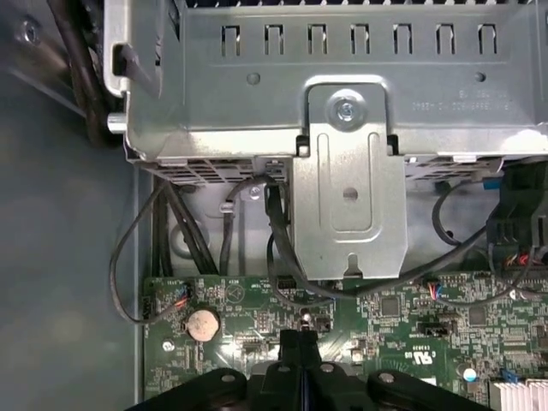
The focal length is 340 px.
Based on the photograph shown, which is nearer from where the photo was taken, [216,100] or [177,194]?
[216,100]

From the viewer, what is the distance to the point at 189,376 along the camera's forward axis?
220 millimetres

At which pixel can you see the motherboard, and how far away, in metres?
(385, 317), 0.223 metres

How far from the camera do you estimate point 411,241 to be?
23.9 centimetres

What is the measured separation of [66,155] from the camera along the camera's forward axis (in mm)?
144

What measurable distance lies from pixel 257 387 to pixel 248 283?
122 millimetres

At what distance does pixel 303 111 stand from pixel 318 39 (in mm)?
33

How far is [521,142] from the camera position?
0.149m

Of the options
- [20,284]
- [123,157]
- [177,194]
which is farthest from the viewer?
[177,194]

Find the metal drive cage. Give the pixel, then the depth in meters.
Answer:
[342, 86], 0.147 meters

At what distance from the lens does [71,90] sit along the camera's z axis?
0.475 feet

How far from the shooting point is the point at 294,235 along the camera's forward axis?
0.471 ft

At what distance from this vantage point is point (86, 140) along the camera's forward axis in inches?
6.29

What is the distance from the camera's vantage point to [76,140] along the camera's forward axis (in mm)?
152

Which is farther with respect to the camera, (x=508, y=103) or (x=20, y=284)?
(x=508, y=103)

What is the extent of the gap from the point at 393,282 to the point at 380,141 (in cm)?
10.8

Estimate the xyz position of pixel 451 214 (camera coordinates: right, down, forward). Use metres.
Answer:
(0.128, 0.004, 0.241)

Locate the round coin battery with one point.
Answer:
(203,324)

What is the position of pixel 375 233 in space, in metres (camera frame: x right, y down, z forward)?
(0.044, 0.010, 0.144)

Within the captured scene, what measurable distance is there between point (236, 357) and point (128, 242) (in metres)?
0.101
